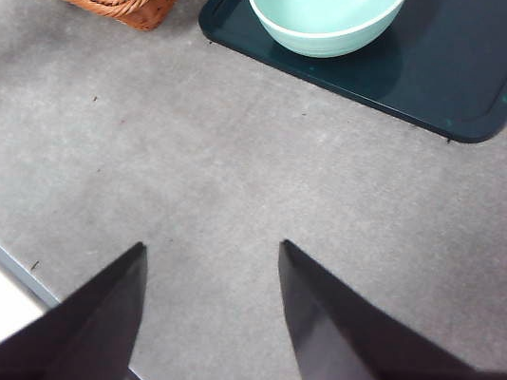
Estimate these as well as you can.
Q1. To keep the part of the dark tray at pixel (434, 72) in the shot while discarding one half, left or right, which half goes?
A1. left

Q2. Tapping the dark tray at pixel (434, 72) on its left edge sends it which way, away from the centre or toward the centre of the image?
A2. away from the centre

